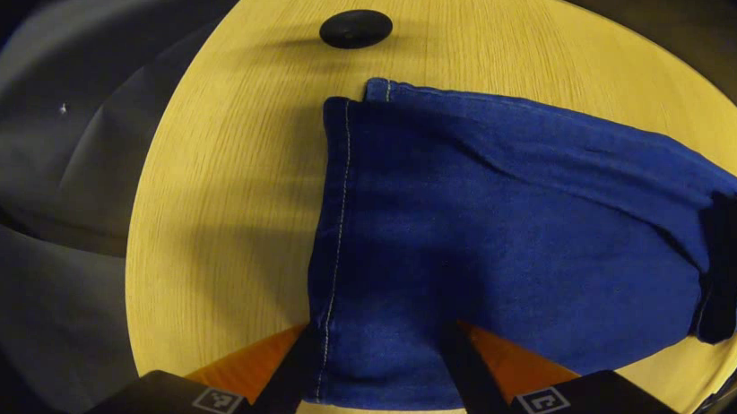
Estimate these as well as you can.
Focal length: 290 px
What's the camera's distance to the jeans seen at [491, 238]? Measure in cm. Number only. 13.2
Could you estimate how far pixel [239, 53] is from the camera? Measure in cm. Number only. 17.8
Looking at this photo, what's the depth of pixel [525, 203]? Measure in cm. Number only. 13.4
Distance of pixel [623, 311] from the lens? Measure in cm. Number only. 11.3
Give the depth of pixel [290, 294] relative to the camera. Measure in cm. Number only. 13.9
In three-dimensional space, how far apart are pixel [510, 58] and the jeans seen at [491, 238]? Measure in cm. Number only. 14.4
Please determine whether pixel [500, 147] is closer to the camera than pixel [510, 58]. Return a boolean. true
